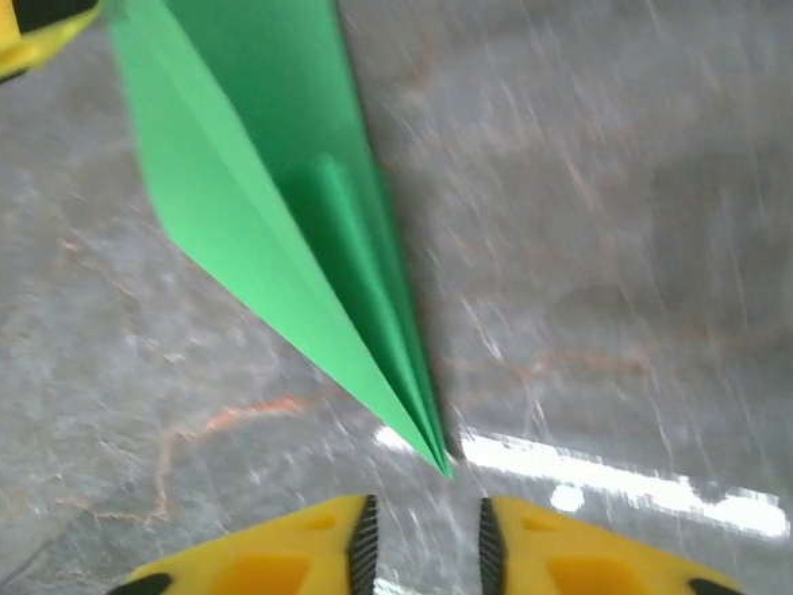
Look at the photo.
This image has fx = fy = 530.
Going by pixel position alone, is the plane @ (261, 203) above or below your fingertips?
In the picture, the plane @ (261, 203) is above the fingertips.

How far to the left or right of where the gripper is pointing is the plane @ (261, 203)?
My estimate is 5.4 centimeters left.

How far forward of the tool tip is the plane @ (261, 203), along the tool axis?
9.9 centimeters more.

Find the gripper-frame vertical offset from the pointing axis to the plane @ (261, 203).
Move 3.2 centimeters up.

